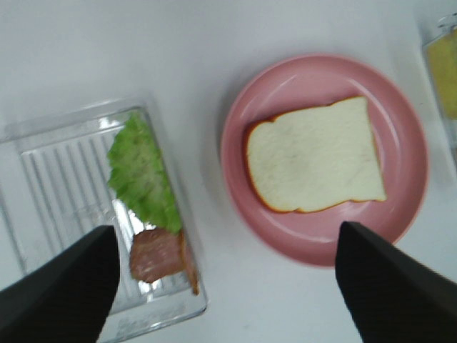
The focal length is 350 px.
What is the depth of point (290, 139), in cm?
34.0
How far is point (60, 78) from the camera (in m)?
0.33
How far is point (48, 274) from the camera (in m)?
0.09
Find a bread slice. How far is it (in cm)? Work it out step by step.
Position in the image: (311, 158)
Edge pixels: (248, 173), (375, 147)
Apparent size = √((375 − 248)² + (173 − 147)²) = 130 px
True size ≈ 13.1 cm
Distance from the camera = focal length × true size ÷ apparent size = 350 × 13.1 ÷ 130 = 35.3 cm
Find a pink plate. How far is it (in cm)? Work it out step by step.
Position in the image: (310, 80)
Edge pixels: (230, 193), (417, 120)
Apparent size = √((417 − 230)² + (193 − 120)²) = 201 px
True size ≈ 19.9 cm
Distance from the camera = focal length × true size ÷ apparent size = 350 × 19.9 ÷ 201 = 34.7 cm
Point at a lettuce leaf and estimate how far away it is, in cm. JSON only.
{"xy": [138, 180], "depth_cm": 33.3}
